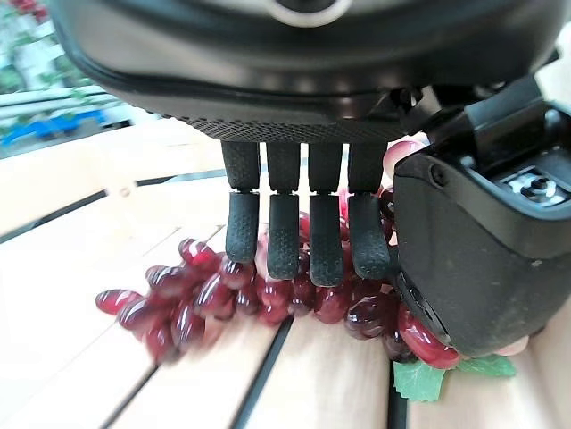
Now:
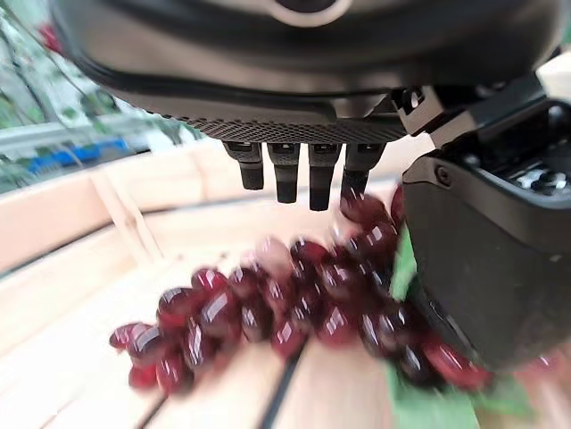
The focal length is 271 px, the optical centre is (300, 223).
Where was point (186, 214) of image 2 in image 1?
[182, 186]
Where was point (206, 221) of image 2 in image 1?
[202, 193]
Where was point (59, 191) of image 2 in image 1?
[54, 161]
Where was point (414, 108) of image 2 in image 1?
on the gripper
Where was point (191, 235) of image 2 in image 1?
[187, 207]
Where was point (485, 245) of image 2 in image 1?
on the gripper
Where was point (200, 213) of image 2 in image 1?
[196, 185]
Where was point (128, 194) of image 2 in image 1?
[123, 166]
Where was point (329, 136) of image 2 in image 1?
on the gripper
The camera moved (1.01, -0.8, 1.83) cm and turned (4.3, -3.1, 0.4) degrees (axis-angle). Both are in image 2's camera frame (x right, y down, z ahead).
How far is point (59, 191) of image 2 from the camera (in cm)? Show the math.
Match in image 1: (54, 161)
Lens distortion: small
Corrected for the turn = (54, 161) rotated by (-4.3, 3.1, -0.4) degrees = (82, 186)
Shift in x = 82 - 59 = 23 px
Pixels from centre = 82 - 300 = -218 px
Depth = (focal length * move right - pixels from centre * move ahead) / shift = (271 * 1.01 - (-218) * 1.83) / 23 = (273.71 - (-398.94)) / 23 = 672.65 / 23 = 29.2 cm
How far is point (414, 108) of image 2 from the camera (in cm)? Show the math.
Match in image 1: it moves with the camera, so can't triangulate
Estimated depth ≈ 6.4 cm
